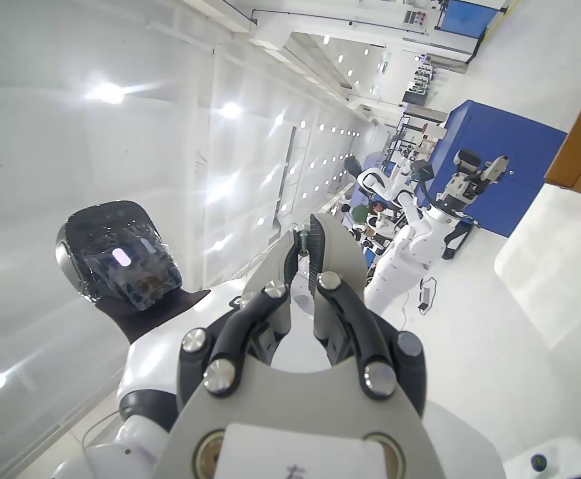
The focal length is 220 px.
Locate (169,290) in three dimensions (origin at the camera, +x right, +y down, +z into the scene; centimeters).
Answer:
(-25.2, 12.0, 41.2)

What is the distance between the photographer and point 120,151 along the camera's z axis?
9.794 ft

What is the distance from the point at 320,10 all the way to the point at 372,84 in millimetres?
3122

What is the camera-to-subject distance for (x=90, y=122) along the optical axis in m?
2.594

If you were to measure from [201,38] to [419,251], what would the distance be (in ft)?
15.917

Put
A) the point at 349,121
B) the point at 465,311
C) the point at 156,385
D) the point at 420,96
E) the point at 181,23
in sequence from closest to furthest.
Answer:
the point at 156,385
the point at 465,311
the point at 181,23
the point at 420,96
the point at 349,121

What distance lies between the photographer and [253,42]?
4.384 metres

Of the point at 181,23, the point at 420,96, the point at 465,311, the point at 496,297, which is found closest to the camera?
the point at 496,297

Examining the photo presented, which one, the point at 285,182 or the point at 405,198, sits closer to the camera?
the point at 405,198

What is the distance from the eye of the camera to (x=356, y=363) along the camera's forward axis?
0.063 metres

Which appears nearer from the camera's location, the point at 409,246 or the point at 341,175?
the point at 409,246

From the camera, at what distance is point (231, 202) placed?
5074 millimetres

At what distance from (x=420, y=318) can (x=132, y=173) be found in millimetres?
4367

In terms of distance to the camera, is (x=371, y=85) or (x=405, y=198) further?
(x=371, y=85)

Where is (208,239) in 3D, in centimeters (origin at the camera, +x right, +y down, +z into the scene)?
(-198.2, 24.0, 478.9)

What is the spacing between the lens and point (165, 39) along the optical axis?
303.1 cm

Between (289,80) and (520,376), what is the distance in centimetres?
668.9

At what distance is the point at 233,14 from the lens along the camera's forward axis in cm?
370.0

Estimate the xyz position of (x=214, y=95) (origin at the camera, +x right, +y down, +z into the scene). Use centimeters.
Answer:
(-157.5, -252.4, 399.3)

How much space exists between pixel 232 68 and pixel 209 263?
4136 millimetres

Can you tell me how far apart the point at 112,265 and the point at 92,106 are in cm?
363.3

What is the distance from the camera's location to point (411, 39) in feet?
14.609

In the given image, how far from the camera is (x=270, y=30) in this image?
4.400 m
